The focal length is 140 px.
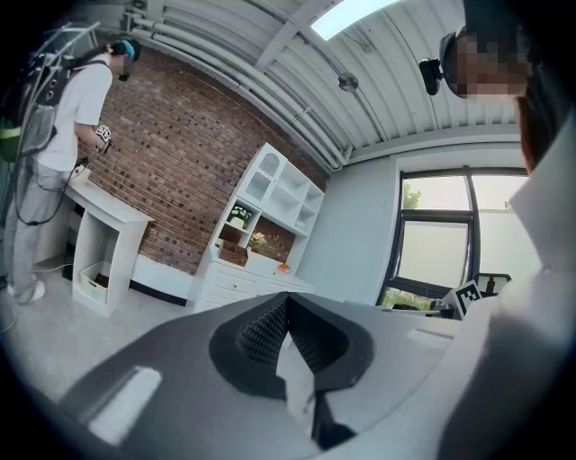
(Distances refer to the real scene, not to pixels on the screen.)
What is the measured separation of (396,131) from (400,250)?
65.94 inches

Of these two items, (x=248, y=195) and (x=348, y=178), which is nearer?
(x=248, y=195)

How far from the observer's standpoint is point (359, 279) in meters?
1.335

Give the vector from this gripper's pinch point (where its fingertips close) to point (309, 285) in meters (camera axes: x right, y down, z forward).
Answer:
(0.205, 0.529, 1.176)

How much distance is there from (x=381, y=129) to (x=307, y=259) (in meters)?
2.202

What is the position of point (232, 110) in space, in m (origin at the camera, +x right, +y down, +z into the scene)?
(-0.687, -1.466, 1.313)

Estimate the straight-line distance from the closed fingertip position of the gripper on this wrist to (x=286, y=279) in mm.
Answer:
1138

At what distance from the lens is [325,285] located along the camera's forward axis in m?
1.588

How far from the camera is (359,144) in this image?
6.231 feet

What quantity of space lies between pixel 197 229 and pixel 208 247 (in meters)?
0.276

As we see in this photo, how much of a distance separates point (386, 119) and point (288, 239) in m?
2.212

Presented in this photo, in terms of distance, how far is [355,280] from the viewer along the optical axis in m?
1.366

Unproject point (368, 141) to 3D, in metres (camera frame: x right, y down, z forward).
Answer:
(1.288, -1.372, 1.770)

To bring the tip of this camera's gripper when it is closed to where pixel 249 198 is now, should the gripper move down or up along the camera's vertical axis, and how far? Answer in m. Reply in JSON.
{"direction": "up", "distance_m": 0.327}

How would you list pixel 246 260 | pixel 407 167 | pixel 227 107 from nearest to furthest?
1. pixel 246 260
2. pixel 227 107
3. pixel 407 167

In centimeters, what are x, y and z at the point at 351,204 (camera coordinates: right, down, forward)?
(91.7, -32.9, 184.0)

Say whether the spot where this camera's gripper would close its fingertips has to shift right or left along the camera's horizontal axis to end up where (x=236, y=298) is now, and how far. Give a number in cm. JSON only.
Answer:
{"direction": "left", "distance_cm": 36.9}

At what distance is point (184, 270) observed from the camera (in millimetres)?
1177

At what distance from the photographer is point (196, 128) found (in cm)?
111.5

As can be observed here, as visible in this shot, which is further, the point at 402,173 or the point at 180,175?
the point at 402,173

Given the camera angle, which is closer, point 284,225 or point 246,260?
point 246,260

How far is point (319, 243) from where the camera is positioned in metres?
1.940

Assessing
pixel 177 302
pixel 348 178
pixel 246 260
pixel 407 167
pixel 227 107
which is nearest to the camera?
pixel 246 260

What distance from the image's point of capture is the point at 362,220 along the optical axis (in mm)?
1622

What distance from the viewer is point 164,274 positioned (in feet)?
3.427

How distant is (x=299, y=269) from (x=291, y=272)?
353 millimetres

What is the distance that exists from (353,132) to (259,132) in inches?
55.84
